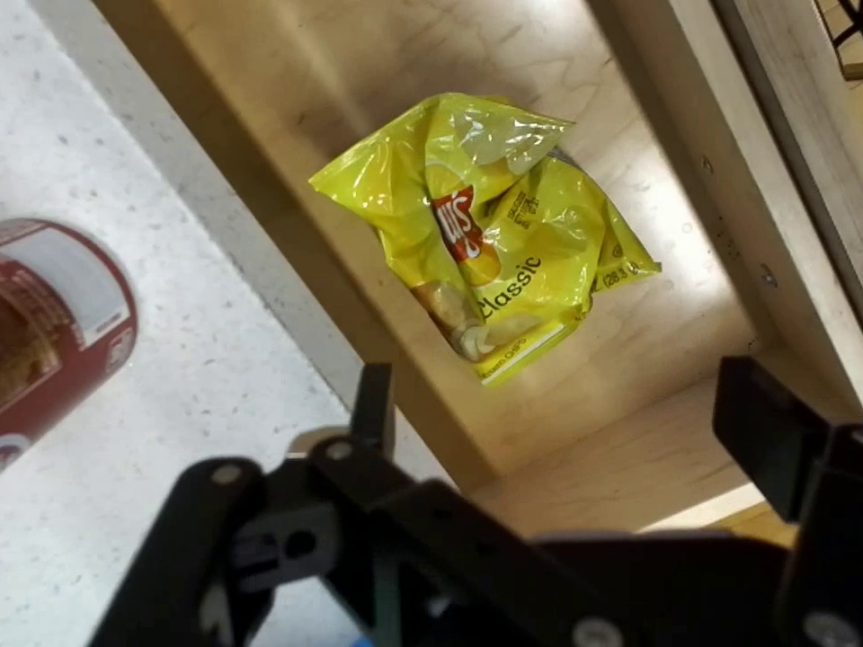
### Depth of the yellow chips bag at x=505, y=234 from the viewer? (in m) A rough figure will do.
0.30

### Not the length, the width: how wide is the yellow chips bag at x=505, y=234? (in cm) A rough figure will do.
10

